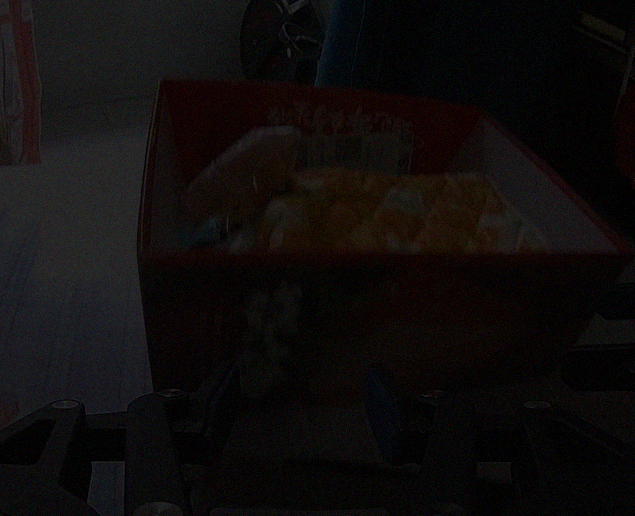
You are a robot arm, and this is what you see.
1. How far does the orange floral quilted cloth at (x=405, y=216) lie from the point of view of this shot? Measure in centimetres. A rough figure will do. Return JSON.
{"estimate_cm": 33}
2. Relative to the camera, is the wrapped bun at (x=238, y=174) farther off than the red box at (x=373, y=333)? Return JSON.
{"estimate": true}
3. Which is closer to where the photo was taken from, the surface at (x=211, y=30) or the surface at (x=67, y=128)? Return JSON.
{"estimate": "surface at (x=67, y=128)"}
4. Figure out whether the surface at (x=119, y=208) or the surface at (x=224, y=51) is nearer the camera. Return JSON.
{"estimate": "surface at (x=119, y=208)"}
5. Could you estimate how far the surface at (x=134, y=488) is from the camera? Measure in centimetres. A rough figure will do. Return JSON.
{"estimate_cm": 6}
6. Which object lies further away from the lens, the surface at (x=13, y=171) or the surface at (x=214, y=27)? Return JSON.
{"estimate": "surface at (x=214, y=27)"}
